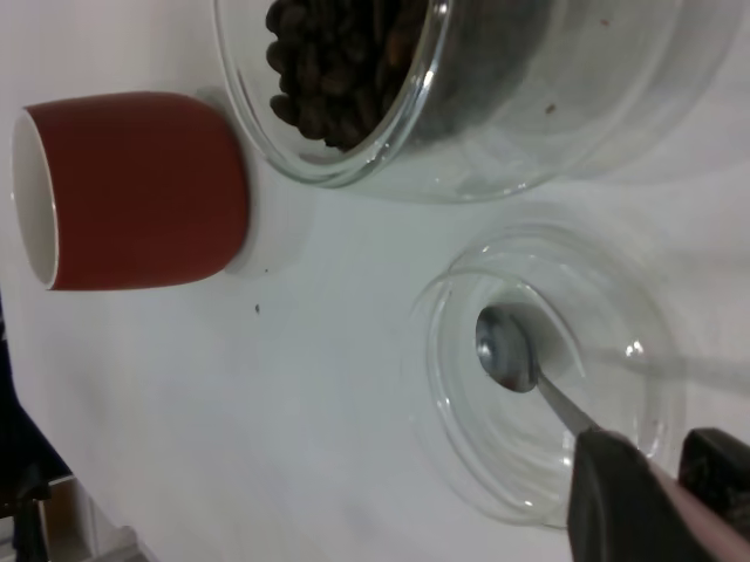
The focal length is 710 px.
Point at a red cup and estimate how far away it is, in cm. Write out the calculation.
Position in the image: (131, 187)
Opposite edges: (122, 93), (138, 287)
Size in pixels = √((138 − 122)² + (287 − 93)²) = 195 px
Actual size ≈ 8.9 cm
Distance from the camera = focal length × actual size ÷ size in pixels = 710 × 8.9 ÷ 195 = 32.4 cm
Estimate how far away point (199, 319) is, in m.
0.42
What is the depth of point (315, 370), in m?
0.33
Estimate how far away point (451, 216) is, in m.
0.24
